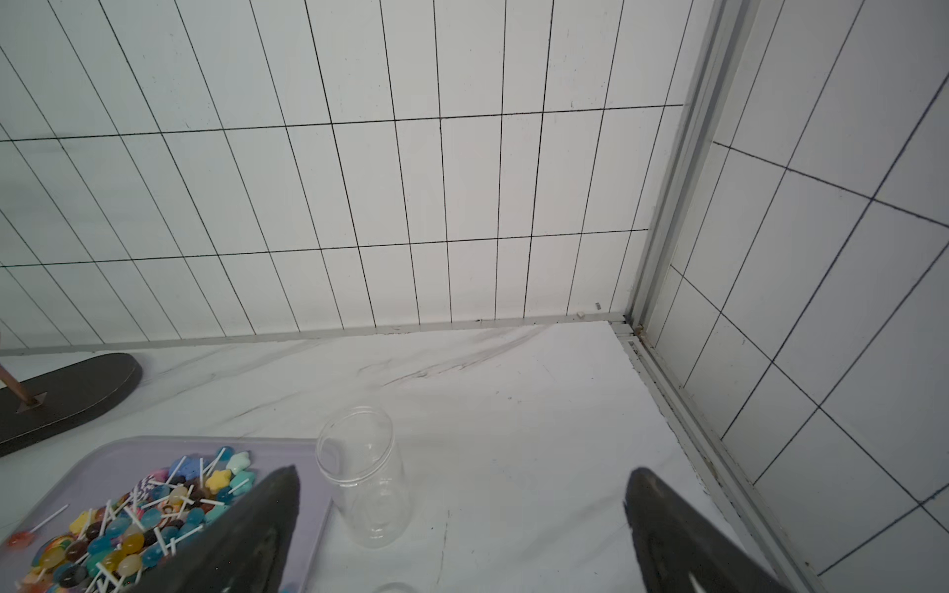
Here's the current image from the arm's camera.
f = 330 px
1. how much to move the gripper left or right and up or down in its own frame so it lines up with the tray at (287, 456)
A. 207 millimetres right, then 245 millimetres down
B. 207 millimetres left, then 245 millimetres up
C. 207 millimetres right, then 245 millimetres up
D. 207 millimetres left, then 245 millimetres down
D
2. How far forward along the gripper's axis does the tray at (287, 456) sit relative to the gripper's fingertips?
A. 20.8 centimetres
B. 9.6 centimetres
A
